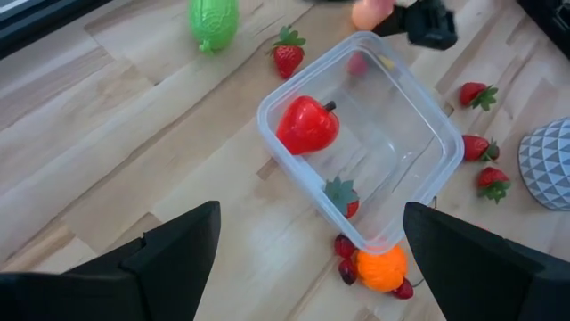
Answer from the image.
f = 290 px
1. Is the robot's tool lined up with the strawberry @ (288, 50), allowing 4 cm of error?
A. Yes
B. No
B.
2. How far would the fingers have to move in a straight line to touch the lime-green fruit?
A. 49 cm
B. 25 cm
B.
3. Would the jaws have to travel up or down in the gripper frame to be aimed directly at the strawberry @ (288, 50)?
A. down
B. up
B.
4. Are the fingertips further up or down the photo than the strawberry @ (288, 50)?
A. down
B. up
A.
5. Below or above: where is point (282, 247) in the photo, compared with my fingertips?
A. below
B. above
A.
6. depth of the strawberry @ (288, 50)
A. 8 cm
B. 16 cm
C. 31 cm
C.
